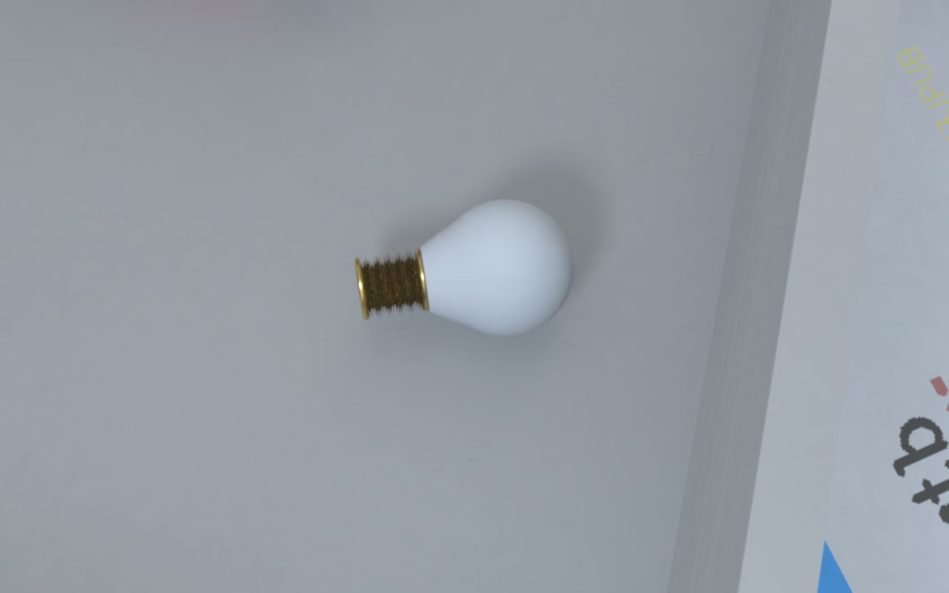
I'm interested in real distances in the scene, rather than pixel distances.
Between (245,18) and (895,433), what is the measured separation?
0.18 metres

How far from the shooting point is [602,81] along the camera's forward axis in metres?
0.37

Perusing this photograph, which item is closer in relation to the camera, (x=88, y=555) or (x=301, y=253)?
(x=88, y=555)

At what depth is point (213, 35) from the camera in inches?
14.77

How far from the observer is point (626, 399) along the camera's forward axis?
0.34 meters

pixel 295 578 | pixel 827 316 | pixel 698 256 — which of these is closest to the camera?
pixel 827 316

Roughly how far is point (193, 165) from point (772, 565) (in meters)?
0.19

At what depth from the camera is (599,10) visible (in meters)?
0.38

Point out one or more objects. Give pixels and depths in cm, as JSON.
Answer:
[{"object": "bulb", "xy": [480, 271], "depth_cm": 32.5}]

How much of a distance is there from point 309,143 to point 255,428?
6.8cm

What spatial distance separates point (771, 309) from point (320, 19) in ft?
0.56

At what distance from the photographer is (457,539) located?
1.090ft

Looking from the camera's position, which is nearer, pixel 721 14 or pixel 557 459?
pixel 557 459

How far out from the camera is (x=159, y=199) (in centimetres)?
36.0

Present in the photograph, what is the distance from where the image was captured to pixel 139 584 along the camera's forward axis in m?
0.33

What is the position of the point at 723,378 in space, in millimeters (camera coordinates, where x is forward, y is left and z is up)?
(297, -46, -15)

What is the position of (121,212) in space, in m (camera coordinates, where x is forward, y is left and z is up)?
(0.359, 0.079, 0.019)

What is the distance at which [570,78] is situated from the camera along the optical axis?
1.218 ft
